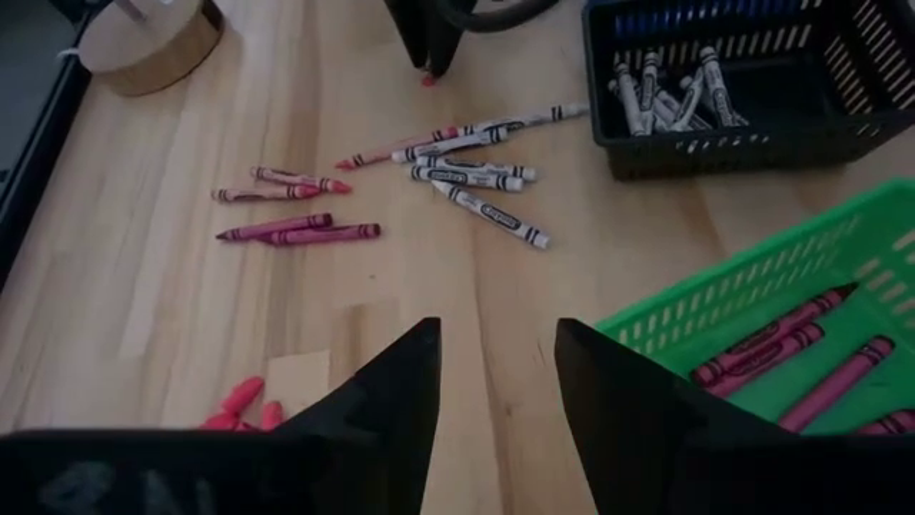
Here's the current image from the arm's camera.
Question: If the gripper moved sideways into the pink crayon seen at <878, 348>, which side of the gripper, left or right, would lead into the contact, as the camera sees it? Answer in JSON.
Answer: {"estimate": "right"}

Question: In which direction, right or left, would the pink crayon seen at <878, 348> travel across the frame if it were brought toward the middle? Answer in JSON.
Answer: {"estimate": "left"}

